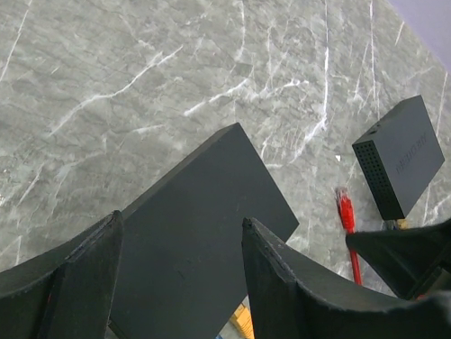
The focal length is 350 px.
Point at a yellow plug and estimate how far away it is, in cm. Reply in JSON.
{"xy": [242, 316], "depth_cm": 25.4}
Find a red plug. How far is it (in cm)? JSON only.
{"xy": [342, 196], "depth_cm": 36.5}
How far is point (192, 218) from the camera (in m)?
0.230
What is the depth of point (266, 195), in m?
0.272
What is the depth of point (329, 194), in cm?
36.0
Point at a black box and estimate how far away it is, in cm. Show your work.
Location: (400, 156)
Opposite edges: (384, 116), (418, 197)
Apparent size = sqrt((418 - 384)^2 + (197 - 116)^2) = 88 px
Real size: about 10.4 cm
Distance from the camera = focal length * real size / apparent size = 350 * 10.4 / 88 = 41.4 cm
